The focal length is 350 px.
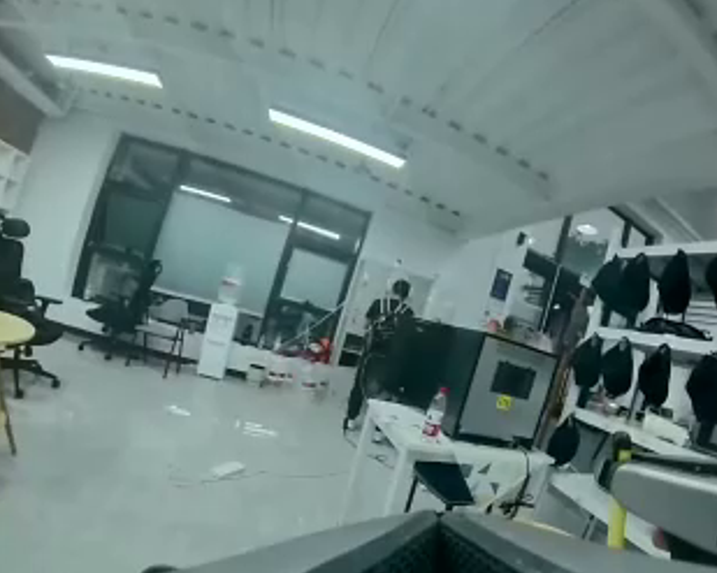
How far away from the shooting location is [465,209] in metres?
4.409

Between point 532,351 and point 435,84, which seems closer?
point 532,351

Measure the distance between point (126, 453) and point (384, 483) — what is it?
1686 mm

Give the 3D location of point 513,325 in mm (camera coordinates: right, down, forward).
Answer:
(2359, 564, 4960)

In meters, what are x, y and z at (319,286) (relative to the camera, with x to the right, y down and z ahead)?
(-0.513, -0.004, 4.635)

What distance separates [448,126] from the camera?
9.244 ft

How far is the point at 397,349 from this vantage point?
6.536ft

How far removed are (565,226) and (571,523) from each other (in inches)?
207.39

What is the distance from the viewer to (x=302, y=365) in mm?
4086

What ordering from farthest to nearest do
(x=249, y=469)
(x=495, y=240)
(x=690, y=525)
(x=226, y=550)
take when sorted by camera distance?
(x=495, y=240) → (x=249, y=469) → (x=226, y=550) → (x=690, y=525)

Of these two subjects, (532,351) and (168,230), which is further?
(168,230)

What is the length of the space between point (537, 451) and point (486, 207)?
3245 millimetres

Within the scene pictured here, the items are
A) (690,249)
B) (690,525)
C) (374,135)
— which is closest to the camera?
(690,525)

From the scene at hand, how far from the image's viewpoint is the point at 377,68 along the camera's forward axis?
245.1 centimetres

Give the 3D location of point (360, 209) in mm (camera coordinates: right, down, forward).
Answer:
(20, -1033, 4784)

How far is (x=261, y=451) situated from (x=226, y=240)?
9.512 feet

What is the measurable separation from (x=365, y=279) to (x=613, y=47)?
3359 millimetres

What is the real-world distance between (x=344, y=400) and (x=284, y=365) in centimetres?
82.5

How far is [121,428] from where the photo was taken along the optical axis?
6.988 ft

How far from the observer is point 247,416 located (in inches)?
116.64

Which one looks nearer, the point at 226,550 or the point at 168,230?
the point at 226,550

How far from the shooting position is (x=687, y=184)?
6.262ft

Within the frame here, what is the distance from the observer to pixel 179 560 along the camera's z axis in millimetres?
1149
